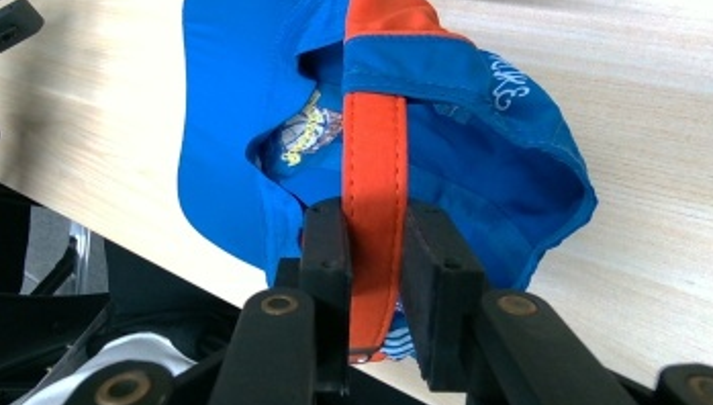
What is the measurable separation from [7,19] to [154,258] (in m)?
0.198

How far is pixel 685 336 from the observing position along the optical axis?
0.201 metres

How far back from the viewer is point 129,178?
1.137ft

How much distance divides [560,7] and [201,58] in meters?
0.202

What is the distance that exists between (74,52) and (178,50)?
12.2cm

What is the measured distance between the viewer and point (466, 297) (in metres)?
0.077

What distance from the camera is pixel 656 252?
0.660ft

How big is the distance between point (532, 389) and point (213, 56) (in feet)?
0.879

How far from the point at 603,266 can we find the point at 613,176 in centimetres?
4.2

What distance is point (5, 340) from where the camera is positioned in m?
0.482

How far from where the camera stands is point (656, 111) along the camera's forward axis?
19.5 cm

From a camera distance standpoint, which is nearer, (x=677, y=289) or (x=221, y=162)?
(x=677, y=289)

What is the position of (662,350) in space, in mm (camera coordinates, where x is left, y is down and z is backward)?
(-137, 66, -205)

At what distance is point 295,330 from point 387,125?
0.061 m

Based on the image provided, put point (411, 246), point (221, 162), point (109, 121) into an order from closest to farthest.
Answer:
point (411, 246) < point (221, 162) < point (109, 121)

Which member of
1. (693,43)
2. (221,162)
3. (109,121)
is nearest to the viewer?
(693,43)

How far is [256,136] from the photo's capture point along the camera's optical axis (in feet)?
0.876

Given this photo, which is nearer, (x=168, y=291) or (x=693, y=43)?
(x=693, y=43)

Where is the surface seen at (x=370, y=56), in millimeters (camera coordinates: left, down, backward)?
(-4, -38, -116)

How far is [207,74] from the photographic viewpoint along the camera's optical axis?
27.7 centimetres

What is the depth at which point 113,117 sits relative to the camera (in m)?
0.347

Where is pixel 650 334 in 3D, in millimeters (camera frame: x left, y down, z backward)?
(-132, 60, -206)

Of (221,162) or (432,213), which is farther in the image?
(221,162)
